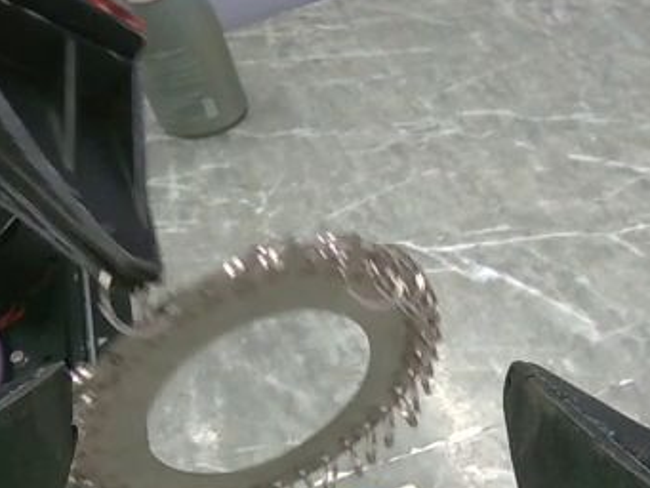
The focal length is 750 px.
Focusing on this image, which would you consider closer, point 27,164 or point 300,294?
point 27,164

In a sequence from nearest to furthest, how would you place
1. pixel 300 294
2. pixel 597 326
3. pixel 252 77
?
pixel 300 294
pixel 597 326
pixel 252 77

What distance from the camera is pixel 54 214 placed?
203 mm

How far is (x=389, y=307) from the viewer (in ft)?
0.777

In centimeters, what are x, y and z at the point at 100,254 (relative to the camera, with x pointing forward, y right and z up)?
(20.5, -6.2, -0.3)

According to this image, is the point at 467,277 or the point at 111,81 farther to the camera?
the point at 467,277

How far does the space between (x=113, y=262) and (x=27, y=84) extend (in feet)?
0.213

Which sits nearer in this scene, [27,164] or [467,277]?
[27,164]

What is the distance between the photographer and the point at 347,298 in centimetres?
23.3

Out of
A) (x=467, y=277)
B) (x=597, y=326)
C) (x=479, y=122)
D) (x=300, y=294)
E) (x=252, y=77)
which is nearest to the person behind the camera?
(x=300, y=294)

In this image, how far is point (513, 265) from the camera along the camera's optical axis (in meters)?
0.543

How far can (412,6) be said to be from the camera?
2.491 ft

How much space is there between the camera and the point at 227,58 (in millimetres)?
666

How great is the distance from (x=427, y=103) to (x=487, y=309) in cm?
22.2

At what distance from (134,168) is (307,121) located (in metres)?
0.464

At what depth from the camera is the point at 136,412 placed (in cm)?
22.7

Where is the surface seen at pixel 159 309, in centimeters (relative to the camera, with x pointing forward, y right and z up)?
(21.3, -4.7, -1.9)

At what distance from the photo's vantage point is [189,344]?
8.73 inches

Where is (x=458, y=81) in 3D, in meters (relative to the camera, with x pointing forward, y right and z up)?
(0.678, 0.118, 0.145)

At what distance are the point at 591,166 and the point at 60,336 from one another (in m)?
0.431

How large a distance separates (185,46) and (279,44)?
0.514ft

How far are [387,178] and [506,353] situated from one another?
0.619 ft

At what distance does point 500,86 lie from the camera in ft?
2.179
